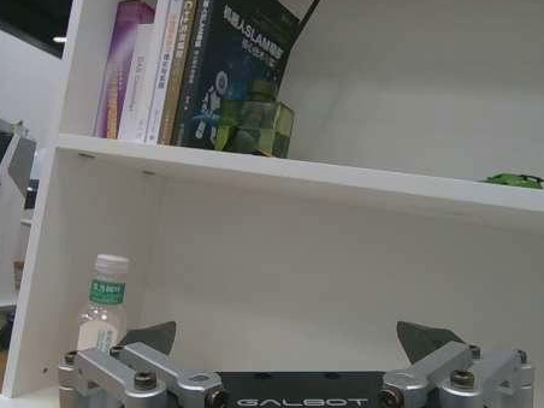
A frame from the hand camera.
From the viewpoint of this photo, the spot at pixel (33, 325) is 603mm away.
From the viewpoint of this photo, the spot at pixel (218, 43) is 612mm away.
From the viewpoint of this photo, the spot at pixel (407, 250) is 653mm away.
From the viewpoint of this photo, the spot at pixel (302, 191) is 609mm away.
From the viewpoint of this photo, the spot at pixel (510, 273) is 603mm away.
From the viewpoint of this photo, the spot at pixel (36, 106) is 3940mm away.
